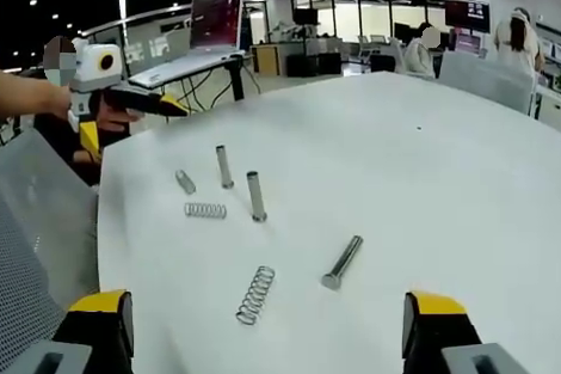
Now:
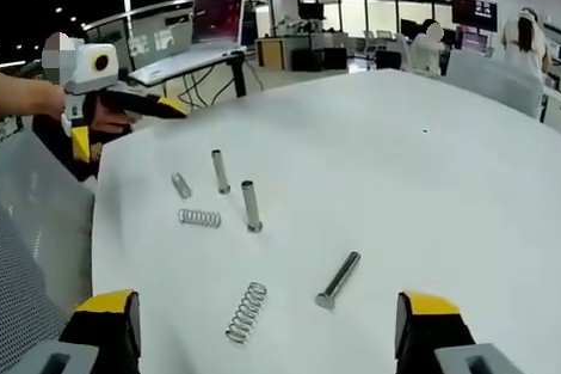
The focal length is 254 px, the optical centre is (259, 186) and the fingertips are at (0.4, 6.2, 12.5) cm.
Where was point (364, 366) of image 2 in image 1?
[368, 354]
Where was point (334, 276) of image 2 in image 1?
[339, 258]
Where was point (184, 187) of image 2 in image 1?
[188, 183]
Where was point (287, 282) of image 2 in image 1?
[293, 266]
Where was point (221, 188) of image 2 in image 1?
[224, 183]
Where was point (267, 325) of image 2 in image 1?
[275, 309]
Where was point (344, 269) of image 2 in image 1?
[348, 251]
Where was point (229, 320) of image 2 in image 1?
[239, 303]
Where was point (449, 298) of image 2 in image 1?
[455, 298]
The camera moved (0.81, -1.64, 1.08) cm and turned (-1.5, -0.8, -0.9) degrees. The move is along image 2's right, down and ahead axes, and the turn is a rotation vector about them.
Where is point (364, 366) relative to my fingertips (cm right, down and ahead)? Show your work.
In image 1: (368, 354)
Lens distortion: too large to triangulate
Depth ≈ 13.5 cm
Right of the camera ≈ 7.4 cm
Down from the camera ≈ 12.7 cm
From the fingertips = (right, down, depth) − fingertips = (7.4, 12.7, 13.5) − (0.4, 6.2, 12.5) = (7.0, 6.5, 1.0) cm
Would the fingertips close on that exact spot? no
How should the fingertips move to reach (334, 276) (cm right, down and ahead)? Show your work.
In image 1: (339, 258)
Lens distortion: too large to triangulate
Depth ≈ 20.6 cm
Right of the camera ≈ 6.6 cm
Down from the camera ≈ 7.9 cm
From the fingertips = (right, down, depth) − fingertips = (6.6, 7.9, 20.6) − (0.4, 6.2, 12.5) = (6.2, 1.7, 8.1) cm
Would the fingertips close on that exact spot? no
